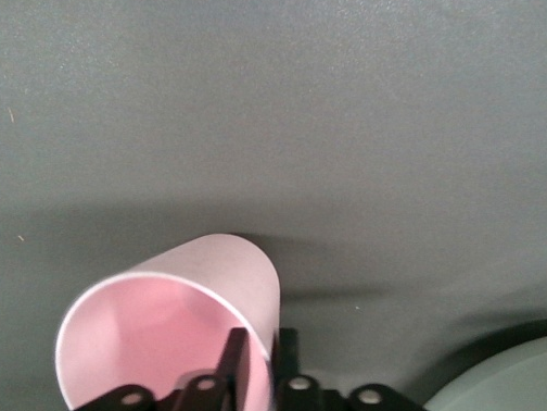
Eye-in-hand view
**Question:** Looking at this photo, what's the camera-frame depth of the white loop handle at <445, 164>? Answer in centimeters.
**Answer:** white loop handle not visible

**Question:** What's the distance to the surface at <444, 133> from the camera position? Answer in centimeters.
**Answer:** 20.0 centimetres

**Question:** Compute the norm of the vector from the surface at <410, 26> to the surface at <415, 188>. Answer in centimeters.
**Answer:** 7.5 centimetres

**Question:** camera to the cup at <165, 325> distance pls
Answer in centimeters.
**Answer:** 19.6 centimetres

